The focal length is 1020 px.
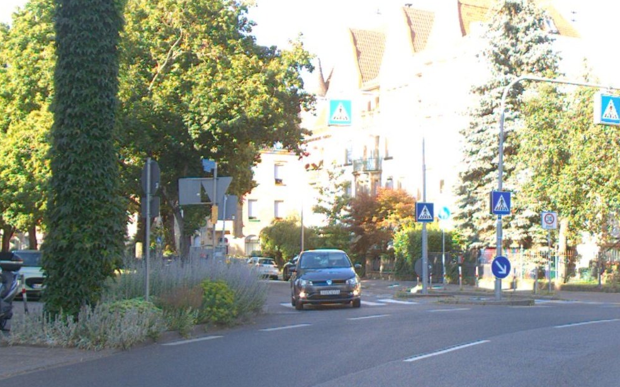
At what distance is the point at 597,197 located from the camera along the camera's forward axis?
1503 inches

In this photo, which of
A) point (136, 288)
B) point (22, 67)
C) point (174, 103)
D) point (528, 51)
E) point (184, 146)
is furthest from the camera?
point (22, 67)

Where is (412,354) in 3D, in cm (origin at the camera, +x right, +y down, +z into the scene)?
(134, 200, 1313)

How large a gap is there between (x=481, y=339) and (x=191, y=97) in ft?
78.5

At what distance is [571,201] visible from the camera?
3824 cm

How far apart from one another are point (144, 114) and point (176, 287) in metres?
19.3

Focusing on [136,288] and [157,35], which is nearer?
[136,288]

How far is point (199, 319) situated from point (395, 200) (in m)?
44.4

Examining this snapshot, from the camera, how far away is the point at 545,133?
39.8 m

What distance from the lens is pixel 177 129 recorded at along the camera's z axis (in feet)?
128

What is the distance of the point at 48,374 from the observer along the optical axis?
1189cm

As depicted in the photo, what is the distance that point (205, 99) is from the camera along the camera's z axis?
37.5 m

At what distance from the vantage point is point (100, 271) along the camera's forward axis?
16226 millimetres

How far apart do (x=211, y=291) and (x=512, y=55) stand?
31.2 m

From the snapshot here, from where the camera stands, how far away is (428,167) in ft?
215

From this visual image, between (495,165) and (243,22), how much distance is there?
14.1m

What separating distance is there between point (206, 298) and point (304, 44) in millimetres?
22531

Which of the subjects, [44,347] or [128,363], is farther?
[44,347]

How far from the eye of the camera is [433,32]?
66.7 metres

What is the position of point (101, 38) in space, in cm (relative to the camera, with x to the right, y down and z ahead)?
(-325, -231, 1635)

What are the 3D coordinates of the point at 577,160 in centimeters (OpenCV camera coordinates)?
(1031, -124, 3871)

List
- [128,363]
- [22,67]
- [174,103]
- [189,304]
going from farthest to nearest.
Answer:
[22,67] > [174,103] > [189,304] > [128,363]
